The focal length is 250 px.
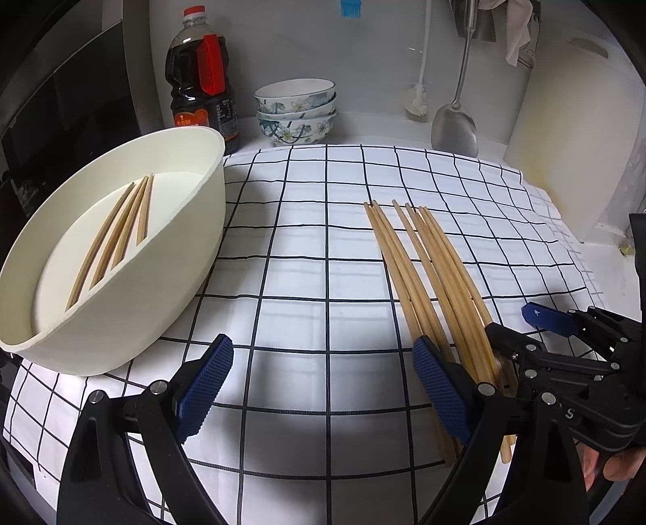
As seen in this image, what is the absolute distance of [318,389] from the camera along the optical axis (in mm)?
131

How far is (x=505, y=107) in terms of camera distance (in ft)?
1.062

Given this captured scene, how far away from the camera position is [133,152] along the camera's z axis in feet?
0.731

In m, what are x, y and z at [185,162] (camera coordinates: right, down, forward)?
(-0.163, -0.128, 0.239)

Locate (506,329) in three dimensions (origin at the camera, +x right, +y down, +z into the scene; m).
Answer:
(0.126, 0.040, 0.132)

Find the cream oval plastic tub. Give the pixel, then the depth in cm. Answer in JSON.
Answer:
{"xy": [170, 267], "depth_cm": 11.6}

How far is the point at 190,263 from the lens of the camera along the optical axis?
5.39 inches

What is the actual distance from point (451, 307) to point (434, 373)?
0.098m

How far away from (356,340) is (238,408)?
84mm

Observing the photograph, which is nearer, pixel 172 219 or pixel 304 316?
pixel 172 219

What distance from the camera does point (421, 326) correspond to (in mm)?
158

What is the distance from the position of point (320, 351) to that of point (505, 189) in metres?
0.362

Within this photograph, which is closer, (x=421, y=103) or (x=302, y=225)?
(x=302, y=225)

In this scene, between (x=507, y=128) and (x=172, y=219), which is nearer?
(x=172, y=219)

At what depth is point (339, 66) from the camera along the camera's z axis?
1.007 feet

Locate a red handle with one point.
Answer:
(213, 66)

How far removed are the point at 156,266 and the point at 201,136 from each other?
17.3cm

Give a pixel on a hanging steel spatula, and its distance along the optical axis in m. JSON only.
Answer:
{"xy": [455, 128], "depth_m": 0.300}

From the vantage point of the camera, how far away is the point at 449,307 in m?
0.166

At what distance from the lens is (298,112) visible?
0.267m
